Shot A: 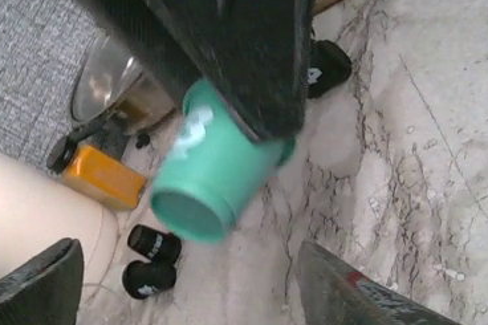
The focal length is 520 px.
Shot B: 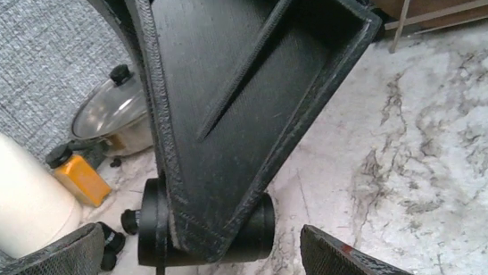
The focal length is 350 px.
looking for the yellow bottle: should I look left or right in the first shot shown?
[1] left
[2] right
[1] left

